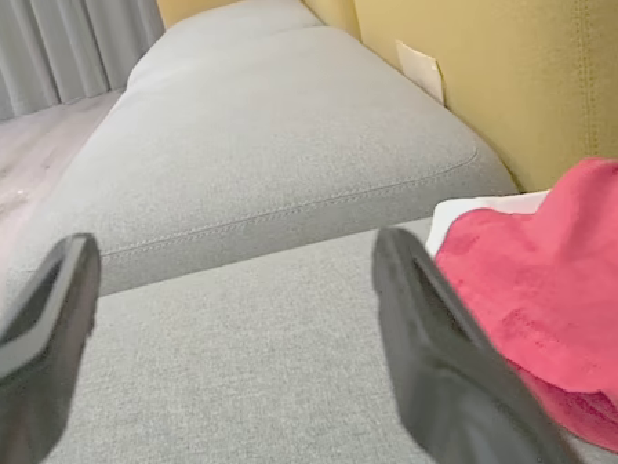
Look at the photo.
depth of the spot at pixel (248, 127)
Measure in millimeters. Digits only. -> 851
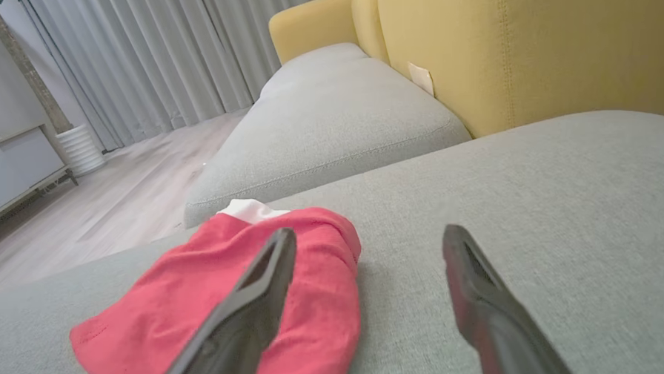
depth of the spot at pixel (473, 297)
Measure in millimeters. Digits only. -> 77
